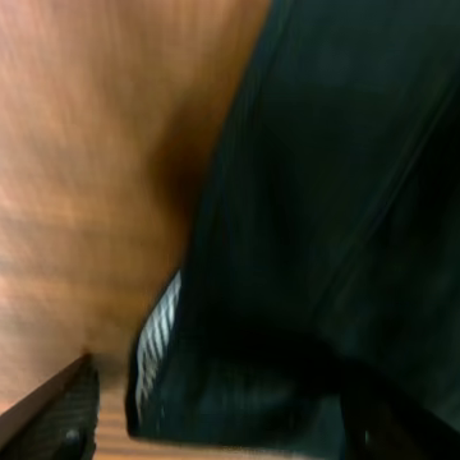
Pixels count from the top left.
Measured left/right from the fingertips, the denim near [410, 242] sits 49 mm right.
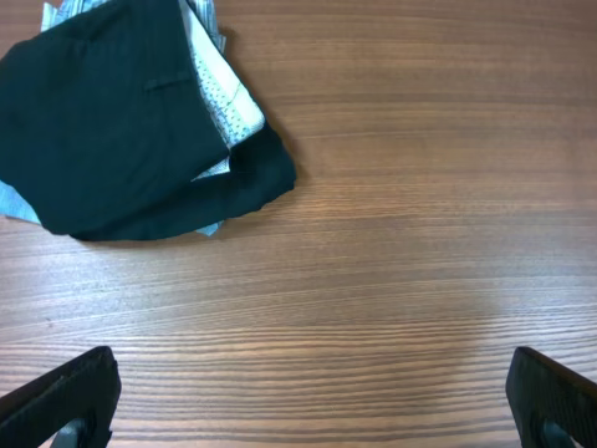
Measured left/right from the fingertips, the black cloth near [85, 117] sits 209 mm left.
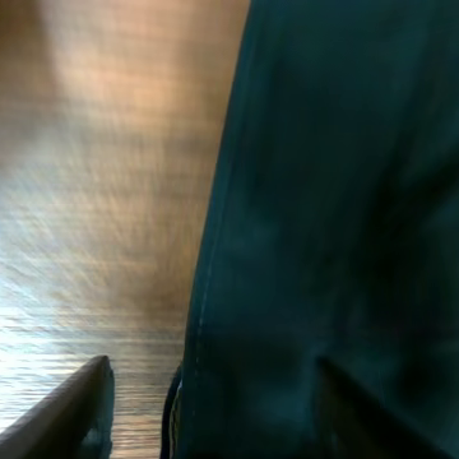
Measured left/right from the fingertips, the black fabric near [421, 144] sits 57 mm right.
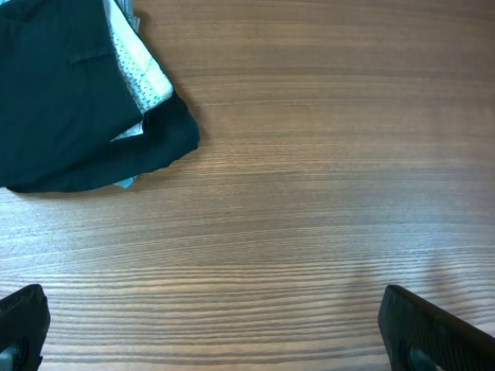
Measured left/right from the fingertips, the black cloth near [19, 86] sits 208 mm left.
